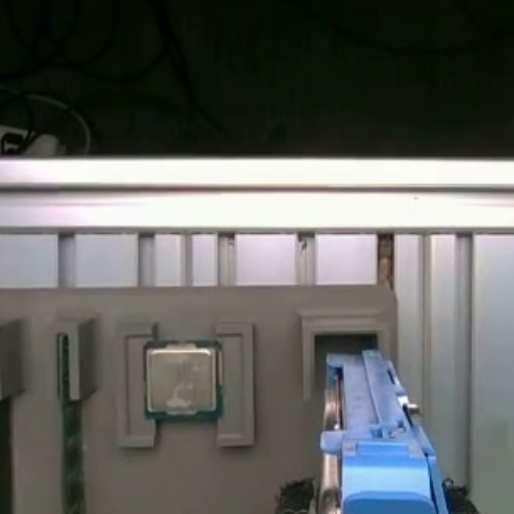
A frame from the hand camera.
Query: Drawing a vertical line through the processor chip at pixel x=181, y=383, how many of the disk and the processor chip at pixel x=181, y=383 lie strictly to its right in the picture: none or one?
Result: one
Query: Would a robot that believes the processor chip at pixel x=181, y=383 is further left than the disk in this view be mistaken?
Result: no
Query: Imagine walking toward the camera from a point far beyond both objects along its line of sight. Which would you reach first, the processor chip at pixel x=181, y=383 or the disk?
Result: the processor chip
